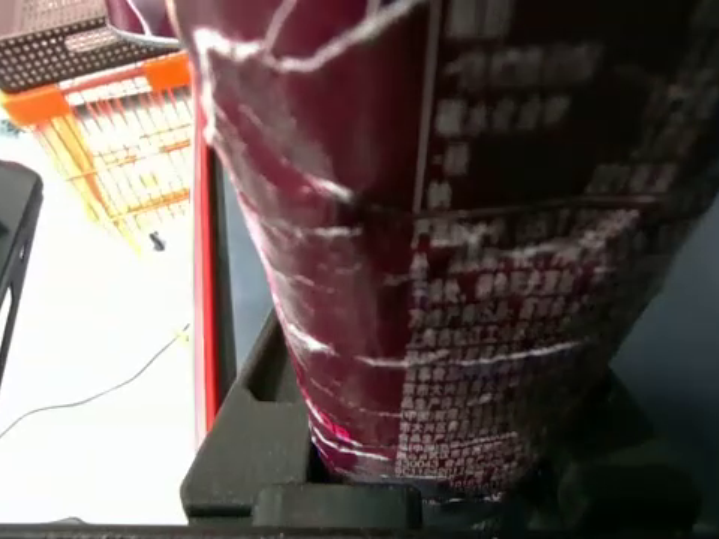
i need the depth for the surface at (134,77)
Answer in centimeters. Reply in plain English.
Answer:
From the lens, the surface at (134,77) is about 69.8 centimetres away.
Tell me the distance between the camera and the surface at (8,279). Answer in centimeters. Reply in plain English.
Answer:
Measured from the camera, the surface at (8,279) is 38.7 centimetres away.
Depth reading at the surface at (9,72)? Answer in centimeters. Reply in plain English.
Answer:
The surface at (9,72) is at a depth of 64.4 centimetres.
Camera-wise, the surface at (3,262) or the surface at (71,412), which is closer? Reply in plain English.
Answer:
In the depth comparison of the surface at (3,262) and the surface at (71,412), the closer one is the surface at (3,262).
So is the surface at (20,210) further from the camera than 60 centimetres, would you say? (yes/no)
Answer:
No.
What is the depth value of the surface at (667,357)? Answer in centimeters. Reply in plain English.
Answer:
The estimated depth of the surface at (667,357) from the camera is 19.2 centimetres.
